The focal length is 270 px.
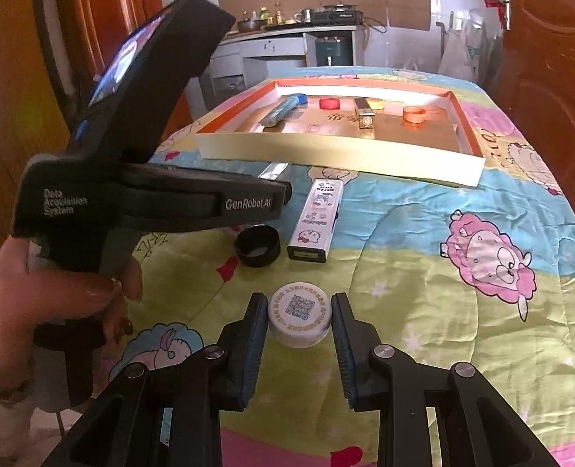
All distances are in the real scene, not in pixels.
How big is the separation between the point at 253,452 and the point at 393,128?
32.5 centimetres

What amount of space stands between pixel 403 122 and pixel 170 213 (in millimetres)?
300

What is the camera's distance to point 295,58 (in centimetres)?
175.4

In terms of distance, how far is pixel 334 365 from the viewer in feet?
0.397

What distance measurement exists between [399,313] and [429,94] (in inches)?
14.10

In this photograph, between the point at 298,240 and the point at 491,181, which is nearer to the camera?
the point at 298,240

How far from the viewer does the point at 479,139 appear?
0.854 feet

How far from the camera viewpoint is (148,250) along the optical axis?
202 millimetres

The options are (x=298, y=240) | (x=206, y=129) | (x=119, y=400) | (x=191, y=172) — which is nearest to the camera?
(x=119, y=400)

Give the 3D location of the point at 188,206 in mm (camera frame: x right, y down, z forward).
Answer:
(-35, -10, 90)

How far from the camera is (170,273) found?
0.181 meters

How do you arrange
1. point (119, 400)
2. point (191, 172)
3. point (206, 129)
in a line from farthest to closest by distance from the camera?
1. point (206, 129)
2. point (191, 172)
3. point (119, 400)

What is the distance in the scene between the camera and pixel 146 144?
0.081m

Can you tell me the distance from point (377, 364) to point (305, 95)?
40.5cm

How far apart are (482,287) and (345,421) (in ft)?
0.374

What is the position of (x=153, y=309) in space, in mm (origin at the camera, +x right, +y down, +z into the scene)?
(-92, 52, 161)

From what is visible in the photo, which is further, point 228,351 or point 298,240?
point 298,240

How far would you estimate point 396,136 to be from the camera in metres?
0.268

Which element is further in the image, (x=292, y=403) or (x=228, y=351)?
(x=292, y=403)

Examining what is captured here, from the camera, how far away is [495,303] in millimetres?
123

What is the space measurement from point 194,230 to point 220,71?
219.2cm

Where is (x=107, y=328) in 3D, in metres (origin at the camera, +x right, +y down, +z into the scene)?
(-0.091, 0.047, 0.106)

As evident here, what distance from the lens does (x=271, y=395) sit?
0.374 ft
